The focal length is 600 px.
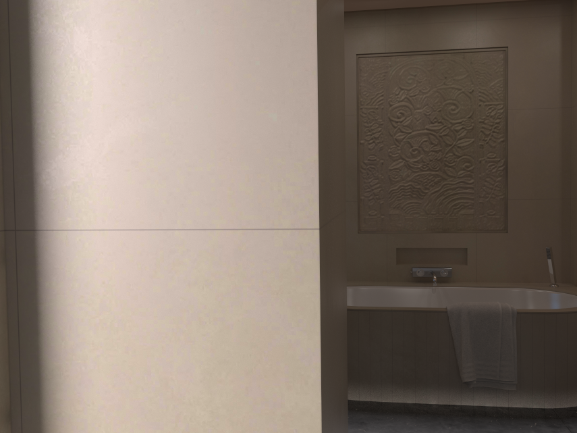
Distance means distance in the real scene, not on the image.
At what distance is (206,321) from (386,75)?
12.6 feet

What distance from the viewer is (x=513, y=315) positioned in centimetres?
331

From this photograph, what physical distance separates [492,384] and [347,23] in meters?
2.68

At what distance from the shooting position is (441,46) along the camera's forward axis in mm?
4342

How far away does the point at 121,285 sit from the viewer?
879 millimetres

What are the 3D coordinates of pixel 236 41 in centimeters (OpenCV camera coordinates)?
(-7, -25, 84)

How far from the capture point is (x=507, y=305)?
334 centimetres

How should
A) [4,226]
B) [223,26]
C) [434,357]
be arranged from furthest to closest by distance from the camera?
[434,357] → [4,226] → [223,26]

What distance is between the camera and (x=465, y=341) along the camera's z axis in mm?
3277

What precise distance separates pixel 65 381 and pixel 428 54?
4004 millimetres

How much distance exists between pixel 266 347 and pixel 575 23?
13.5 feet

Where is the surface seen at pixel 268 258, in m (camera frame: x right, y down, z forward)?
(-0.03, 0.06, 0.85)

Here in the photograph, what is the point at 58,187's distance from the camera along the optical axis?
0.89 metres

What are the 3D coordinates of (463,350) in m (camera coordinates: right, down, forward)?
(0.95, 0.73, 3.27)

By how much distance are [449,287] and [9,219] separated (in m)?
3.73

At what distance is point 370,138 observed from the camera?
4.46m

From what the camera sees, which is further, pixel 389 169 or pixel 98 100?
pixel 389 169

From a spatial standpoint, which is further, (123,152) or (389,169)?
(389,169)

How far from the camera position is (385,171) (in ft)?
14.6

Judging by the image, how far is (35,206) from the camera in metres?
0.89

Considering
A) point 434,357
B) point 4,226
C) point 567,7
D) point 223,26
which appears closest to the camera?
point 223,26

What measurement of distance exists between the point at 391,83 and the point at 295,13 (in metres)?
3.75

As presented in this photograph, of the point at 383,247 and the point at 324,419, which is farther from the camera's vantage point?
the point at 383,247
